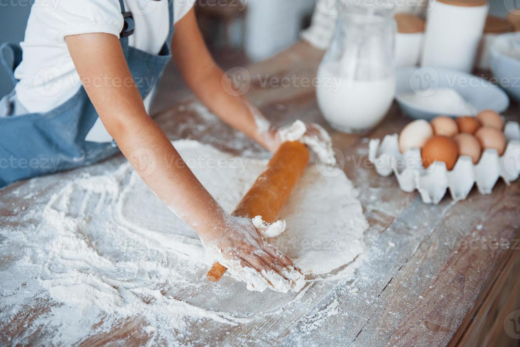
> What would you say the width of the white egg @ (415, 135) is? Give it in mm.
43 mm.
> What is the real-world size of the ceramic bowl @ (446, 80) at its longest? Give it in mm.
213 mm.
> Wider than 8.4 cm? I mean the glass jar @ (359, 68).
Yes.
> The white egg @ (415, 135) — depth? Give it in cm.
99.7 cm.
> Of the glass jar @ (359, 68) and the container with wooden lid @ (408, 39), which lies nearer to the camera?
The glass jar.
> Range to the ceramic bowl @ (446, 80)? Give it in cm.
120.8 cm.
